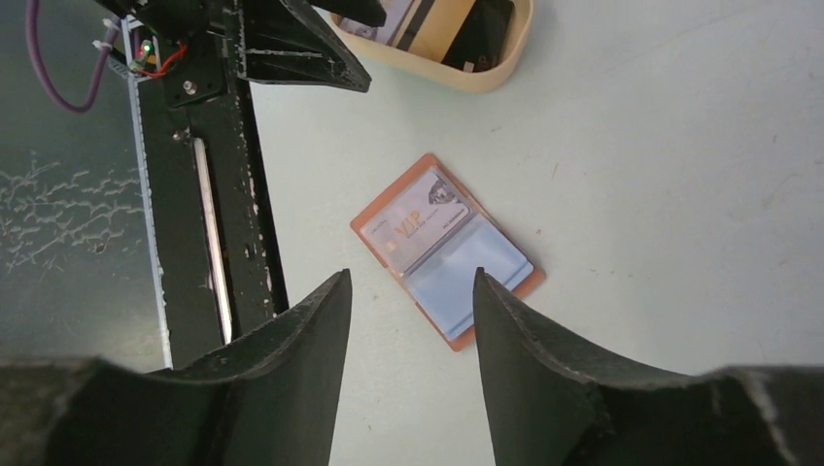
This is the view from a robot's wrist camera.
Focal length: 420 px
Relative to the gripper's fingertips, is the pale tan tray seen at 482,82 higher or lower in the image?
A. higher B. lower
A
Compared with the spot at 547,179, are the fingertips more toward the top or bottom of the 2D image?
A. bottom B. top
A
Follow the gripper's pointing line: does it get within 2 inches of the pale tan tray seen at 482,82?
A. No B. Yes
A
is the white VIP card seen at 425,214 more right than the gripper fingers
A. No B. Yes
B
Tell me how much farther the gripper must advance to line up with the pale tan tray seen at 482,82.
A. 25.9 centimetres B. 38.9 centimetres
A
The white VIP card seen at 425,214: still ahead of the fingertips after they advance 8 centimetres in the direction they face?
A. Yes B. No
A
